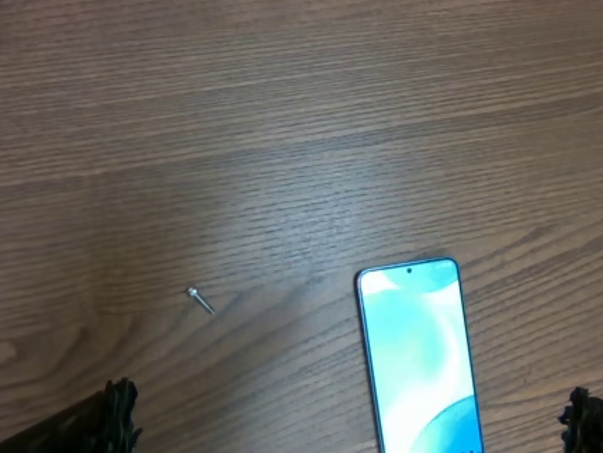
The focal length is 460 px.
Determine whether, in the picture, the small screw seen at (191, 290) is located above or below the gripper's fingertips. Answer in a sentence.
In the picture, the small screw seen at (191, 290) is above the gripper's fingertips.

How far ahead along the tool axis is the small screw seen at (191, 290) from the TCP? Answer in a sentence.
Counting only the direction the gripper points, the small screw seen at (191, 290) is ahead of the jaw tips by 17.9 centimetres.

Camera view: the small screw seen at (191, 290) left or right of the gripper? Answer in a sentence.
The small screw seen at (191, 290) lies to the gripper's left.

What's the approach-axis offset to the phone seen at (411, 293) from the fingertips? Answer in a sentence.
In the gripper's forward direction, the gap from the tips to the phone seen at (411, 293) measures 20.1 centimetres.

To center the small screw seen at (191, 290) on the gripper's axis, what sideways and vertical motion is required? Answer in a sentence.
To center the small screw seen at (191, 290) on the tool axis, the gripper moves 10.3 centimetres left and 7.6 centimetres down.

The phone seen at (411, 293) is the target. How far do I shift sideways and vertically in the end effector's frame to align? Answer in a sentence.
The in-plane displacement from the gripper axis to the phone seen at (411, 293) amounts to 4.0 centimetres right and 9.1 centimetres down.

